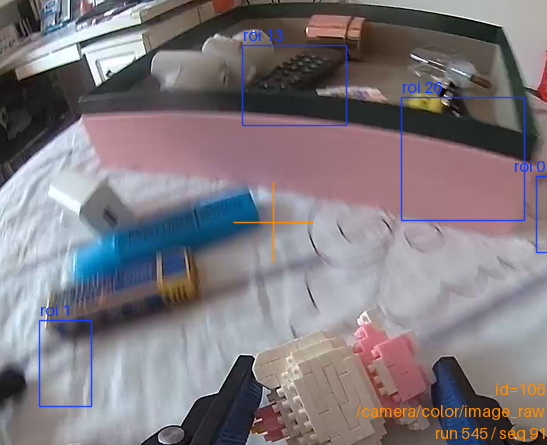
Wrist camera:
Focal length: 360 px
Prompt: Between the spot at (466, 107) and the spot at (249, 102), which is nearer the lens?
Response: The spot at (249, 102).

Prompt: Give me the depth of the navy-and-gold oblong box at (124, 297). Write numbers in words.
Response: One hundred fifty millimetres.

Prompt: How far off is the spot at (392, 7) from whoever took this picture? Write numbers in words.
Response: Two hundred ninety-seven millimetres.

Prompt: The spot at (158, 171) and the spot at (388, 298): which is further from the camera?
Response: The spot at (158, 171).

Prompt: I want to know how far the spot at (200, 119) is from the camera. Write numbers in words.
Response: One hundred eighty-nine millimetres.

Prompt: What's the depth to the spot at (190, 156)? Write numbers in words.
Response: Two hundred twelve millimetres.

